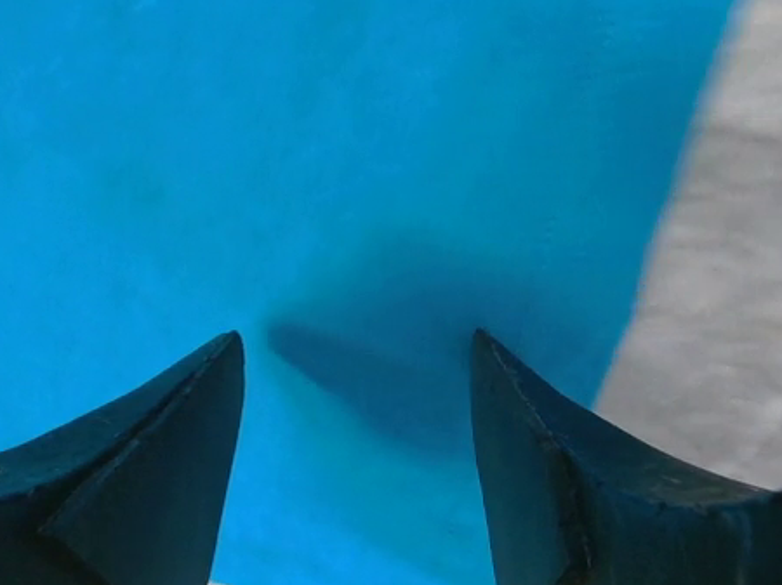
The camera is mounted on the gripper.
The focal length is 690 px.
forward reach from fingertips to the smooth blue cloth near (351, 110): 3 cm.
